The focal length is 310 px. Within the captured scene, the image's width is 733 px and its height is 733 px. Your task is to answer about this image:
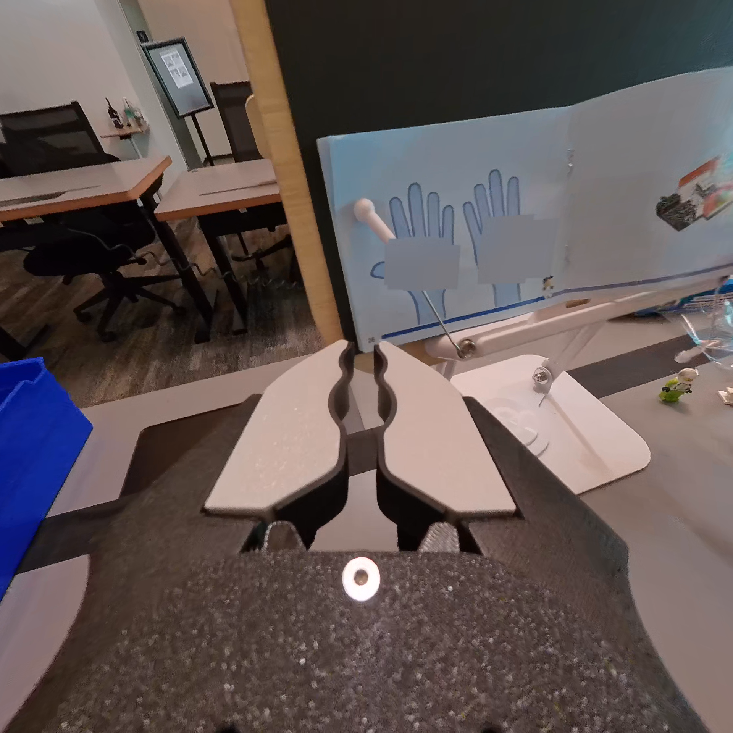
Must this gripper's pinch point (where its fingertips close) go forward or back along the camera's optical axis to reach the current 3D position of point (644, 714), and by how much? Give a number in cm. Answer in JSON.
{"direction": "back", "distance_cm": 10.6}

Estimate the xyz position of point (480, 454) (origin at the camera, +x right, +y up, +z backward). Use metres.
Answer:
(0.028, -0.022, -0.076)

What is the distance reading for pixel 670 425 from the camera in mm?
316

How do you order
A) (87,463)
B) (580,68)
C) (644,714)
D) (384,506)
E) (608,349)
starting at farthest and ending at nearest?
(608,349)
(87,463)
(580,68)
(384,506)
(644,714)

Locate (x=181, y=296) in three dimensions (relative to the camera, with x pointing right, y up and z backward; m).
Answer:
(-1.246, 0.474, -2.068)

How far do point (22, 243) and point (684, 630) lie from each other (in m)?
1.931

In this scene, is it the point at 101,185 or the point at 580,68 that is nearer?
the point at 580,68

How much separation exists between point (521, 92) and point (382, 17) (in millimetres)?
74

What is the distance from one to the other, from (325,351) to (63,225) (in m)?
1.650

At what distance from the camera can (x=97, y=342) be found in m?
1.760

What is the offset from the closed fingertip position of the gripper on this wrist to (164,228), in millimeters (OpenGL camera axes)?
(-980, 660, -1349)

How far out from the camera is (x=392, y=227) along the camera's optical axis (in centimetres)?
15.8

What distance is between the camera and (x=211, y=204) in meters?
1.194

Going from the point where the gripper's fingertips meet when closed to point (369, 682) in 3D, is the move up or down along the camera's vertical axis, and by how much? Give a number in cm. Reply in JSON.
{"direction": "down", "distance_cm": 4.9}

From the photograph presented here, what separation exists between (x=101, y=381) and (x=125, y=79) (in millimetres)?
3250

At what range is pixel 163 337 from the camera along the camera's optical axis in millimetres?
1744

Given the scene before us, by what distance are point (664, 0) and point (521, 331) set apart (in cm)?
17.8

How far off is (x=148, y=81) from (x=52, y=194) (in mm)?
3518

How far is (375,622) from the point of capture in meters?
0.044

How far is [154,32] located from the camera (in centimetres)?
434.3

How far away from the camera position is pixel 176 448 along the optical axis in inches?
13.65

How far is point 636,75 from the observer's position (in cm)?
16.3

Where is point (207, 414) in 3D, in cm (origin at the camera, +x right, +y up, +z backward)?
(-19.6, -5.9, -37.9)

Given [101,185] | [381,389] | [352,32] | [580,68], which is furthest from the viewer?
[101,185]

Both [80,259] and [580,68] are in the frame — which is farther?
[80,259]

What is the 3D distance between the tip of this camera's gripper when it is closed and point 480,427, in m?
0.073

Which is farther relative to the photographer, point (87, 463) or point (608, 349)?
point (608, 349)
